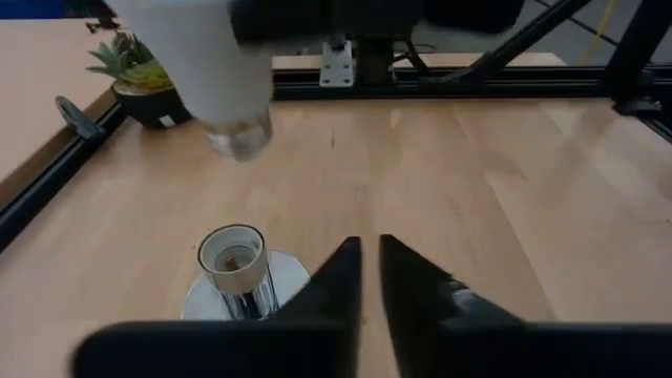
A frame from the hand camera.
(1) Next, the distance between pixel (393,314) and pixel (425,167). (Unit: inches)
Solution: 12.6
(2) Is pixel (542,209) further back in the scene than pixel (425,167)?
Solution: No
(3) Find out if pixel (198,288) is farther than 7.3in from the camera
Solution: Yes
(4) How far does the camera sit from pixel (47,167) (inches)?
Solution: 14.6
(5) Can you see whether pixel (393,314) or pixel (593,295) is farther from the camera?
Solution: pixel (593,295)
